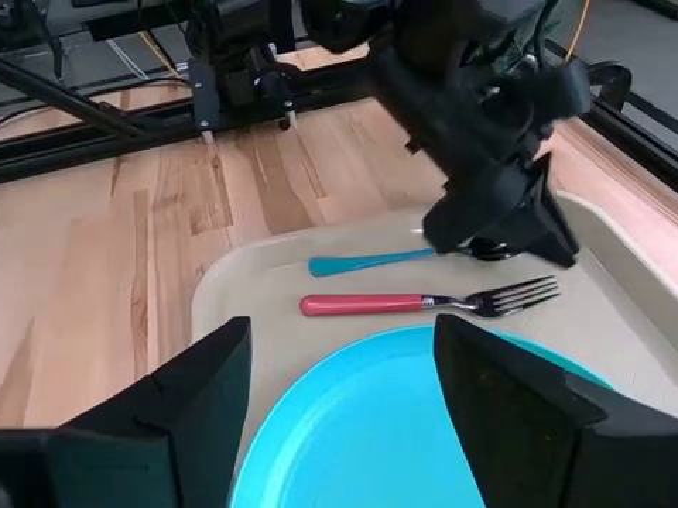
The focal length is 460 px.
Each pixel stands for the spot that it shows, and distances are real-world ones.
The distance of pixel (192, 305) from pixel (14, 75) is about 33.4 centimetres.
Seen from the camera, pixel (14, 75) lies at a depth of 45.9 centimetres.
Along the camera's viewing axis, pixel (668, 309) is 33.7 centimetres out.
